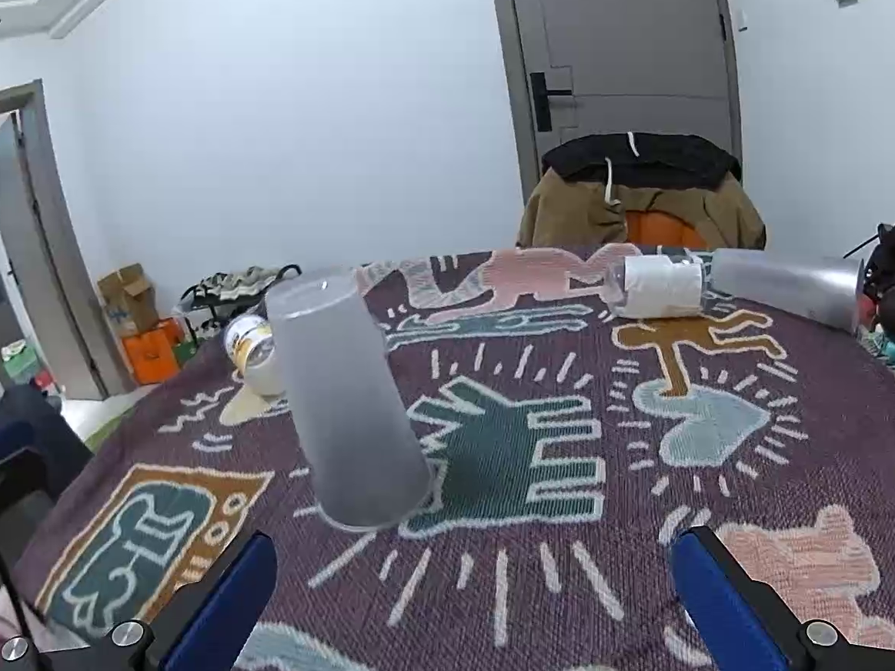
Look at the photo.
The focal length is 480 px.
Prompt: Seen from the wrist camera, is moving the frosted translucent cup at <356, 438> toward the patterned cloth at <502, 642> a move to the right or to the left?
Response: right

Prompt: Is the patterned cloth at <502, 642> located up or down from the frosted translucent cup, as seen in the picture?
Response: down

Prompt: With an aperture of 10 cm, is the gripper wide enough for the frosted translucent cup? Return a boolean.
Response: true

